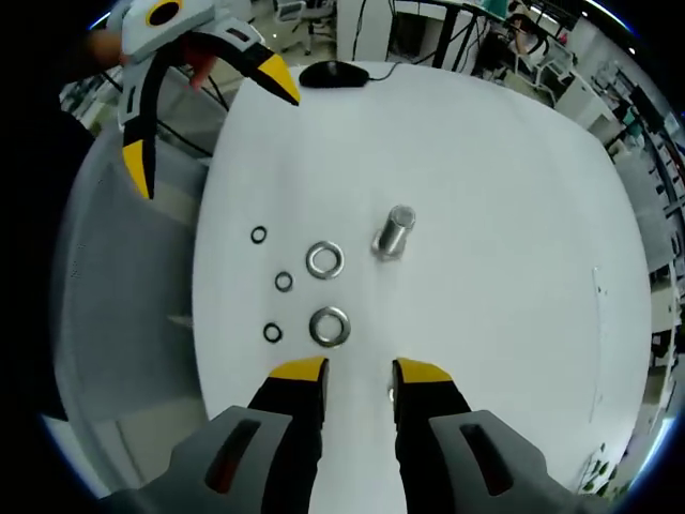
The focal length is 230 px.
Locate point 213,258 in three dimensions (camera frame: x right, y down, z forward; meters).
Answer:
(-0.145, -0.003, 0.210)

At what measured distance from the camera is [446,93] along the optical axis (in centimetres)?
28.9

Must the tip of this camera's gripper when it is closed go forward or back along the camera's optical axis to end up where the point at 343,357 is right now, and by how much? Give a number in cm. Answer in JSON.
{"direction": "forward", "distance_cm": 6.3}

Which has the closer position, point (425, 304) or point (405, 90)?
point (425, 304)

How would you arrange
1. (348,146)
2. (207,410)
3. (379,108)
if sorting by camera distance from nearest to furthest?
(207,410)
(348,146)
(379,108)

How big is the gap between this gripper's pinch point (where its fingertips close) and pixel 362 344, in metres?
0.067

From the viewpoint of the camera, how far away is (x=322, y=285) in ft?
0.671

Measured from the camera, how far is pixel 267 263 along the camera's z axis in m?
0.209

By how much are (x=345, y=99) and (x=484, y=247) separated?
0.278 m

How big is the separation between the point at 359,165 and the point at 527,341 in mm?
280

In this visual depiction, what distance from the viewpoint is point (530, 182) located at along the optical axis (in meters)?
0.245

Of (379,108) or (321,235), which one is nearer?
(321,235)

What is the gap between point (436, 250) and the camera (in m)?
0.214

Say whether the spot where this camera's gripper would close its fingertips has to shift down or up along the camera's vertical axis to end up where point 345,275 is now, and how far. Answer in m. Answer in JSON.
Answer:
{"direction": "up", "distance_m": 0.049}

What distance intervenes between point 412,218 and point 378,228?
0.233 ft

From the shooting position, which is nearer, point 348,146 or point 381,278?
point 381,278

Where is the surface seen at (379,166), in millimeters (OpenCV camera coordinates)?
(32, -107, 239)

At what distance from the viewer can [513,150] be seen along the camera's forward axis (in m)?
0.260

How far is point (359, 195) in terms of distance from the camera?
8.98 inches

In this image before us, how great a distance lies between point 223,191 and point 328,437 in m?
0.289

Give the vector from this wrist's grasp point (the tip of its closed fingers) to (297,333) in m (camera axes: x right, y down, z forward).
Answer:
(-0.052, 0.003, 0.068)

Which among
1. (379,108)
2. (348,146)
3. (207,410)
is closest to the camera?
(207,410)

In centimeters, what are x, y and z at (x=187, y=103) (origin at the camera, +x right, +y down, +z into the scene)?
(-43.0, -41.8, 36.7)

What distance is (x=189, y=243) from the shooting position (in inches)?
8.91

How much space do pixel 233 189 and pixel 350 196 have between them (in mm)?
137

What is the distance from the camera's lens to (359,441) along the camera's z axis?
0.545ft

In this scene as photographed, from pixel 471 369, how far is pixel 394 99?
1.211 feet
